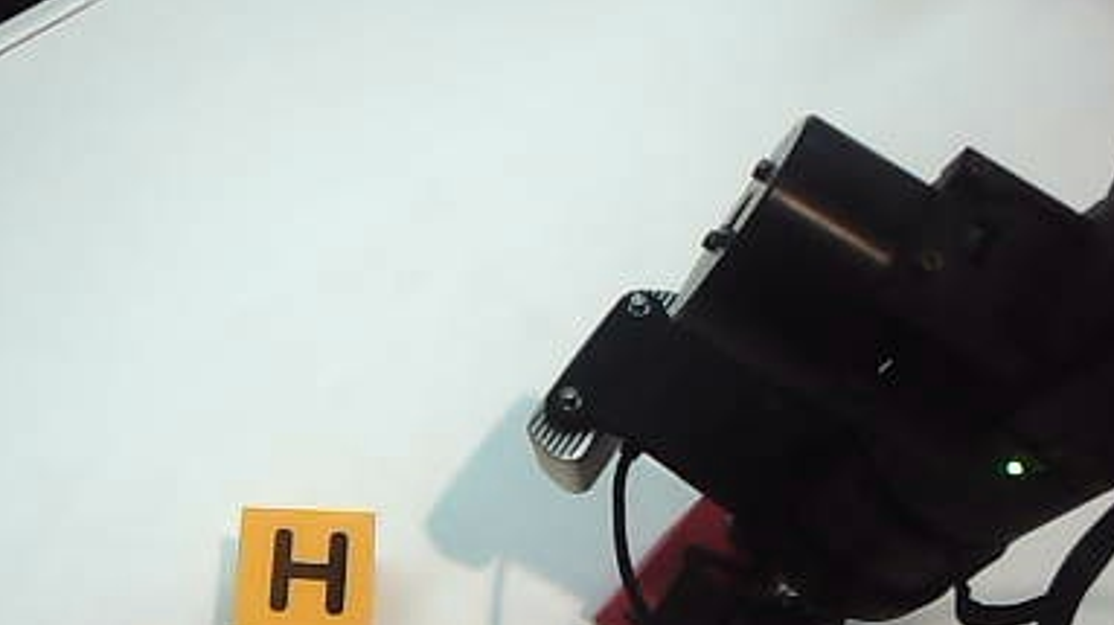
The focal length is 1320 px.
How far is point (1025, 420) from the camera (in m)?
0.306
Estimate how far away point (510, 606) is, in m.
0.529
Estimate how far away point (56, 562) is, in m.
0.530
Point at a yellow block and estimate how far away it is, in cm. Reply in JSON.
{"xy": [309, 562], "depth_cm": 48.1}
